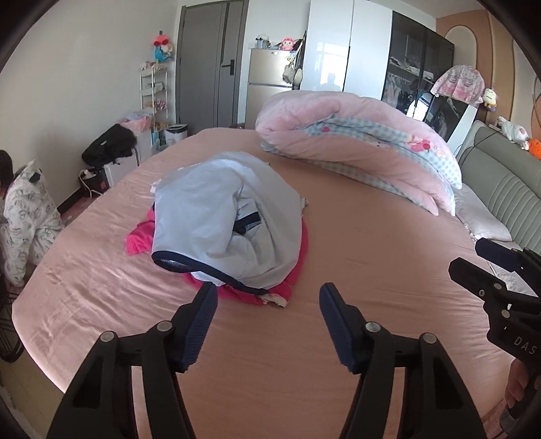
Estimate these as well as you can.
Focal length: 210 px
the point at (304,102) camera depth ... 63.6 cm
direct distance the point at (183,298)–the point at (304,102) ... 71.4 cm
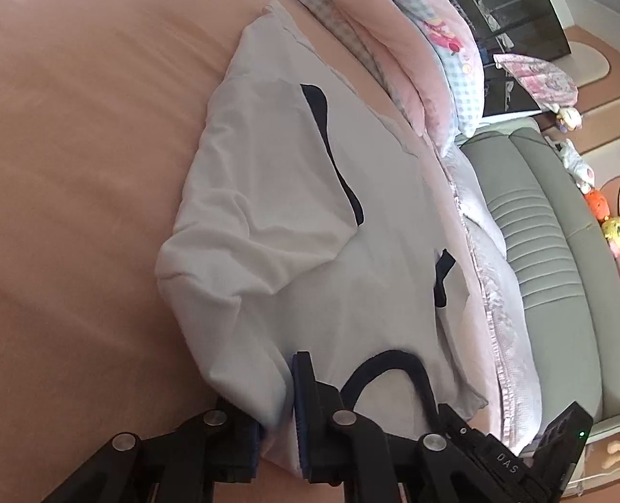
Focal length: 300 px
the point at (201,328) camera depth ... 7.5 cm
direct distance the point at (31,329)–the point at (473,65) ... 93.9 cm
